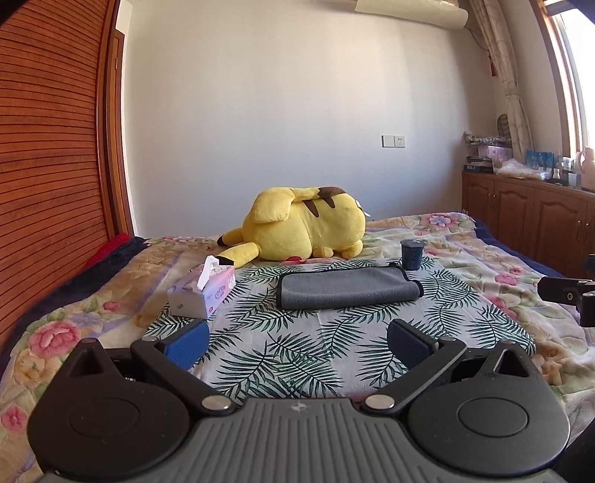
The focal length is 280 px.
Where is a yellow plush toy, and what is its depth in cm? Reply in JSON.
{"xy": [301, 229], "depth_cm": 80.5}
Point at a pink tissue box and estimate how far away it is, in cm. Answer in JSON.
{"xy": [203, 294], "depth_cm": 46.8}
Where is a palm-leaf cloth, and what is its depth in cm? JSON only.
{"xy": [305, 345], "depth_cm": 40.0}
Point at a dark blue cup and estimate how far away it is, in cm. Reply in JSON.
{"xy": [411, 253], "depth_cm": 63.9}
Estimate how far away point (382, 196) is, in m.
1.80
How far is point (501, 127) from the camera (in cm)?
153.3
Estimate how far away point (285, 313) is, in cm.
49.5
